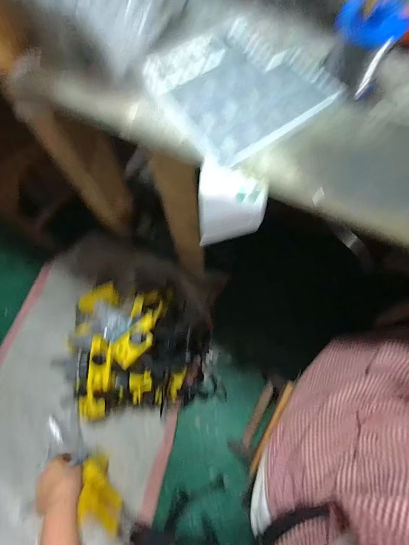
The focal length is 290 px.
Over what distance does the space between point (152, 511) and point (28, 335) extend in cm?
68.1

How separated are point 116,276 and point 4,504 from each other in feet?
2.525

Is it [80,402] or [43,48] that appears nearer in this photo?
[43,48]

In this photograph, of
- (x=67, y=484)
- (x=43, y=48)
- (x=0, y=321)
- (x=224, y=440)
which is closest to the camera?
(x=43, y=48)

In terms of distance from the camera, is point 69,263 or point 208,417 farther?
point 69,263

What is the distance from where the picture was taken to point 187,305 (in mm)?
1033

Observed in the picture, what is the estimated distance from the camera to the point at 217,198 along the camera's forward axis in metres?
0.316

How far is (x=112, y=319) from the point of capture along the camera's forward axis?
2.635 feet

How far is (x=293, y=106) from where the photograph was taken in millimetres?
328

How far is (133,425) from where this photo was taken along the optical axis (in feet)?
3.060

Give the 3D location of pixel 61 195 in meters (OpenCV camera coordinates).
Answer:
(-0.530, -0.285, 1.076)

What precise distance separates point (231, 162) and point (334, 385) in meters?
0.342

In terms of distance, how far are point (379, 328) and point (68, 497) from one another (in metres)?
0.793

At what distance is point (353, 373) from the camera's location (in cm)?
42.4

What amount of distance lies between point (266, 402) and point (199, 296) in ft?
1.323

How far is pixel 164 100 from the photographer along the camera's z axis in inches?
13.15

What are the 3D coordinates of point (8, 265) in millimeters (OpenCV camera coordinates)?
(-749, -28, 1113)

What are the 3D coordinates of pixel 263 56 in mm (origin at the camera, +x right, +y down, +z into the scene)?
(71, -263, 356)

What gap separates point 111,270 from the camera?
1095mm

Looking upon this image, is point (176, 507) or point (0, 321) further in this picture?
point (0, 321)

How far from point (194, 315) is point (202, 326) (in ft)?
0.161

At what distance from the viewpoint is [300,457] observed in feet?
1.135

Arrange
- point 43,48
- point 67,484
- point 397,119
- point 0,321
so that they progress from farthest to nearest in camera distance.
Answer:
point 0,321
point 67,484
point 43,48
point 397,119
